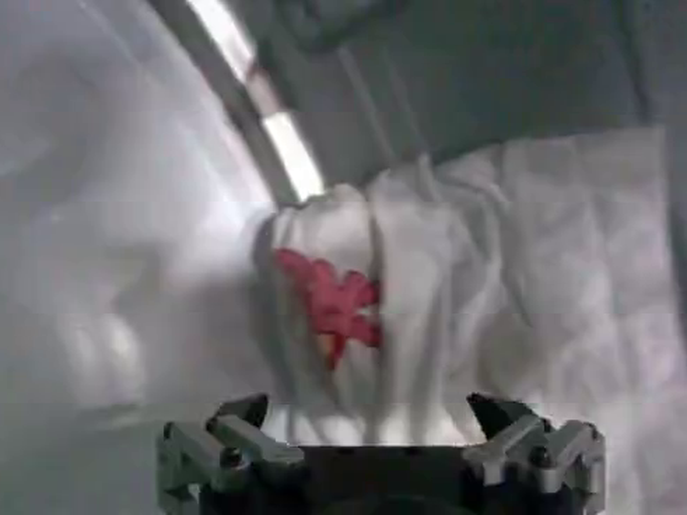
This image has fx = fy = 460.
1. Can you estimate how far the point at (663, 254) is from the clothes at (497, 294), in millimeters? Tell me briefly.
The distance is about 90 millimetres.
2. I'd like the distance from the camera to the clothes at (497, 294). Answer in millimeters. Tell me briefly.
270 millimetres.
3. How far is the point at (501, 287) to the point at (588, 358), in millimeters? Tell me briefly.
Straight line: 60 millimetres.
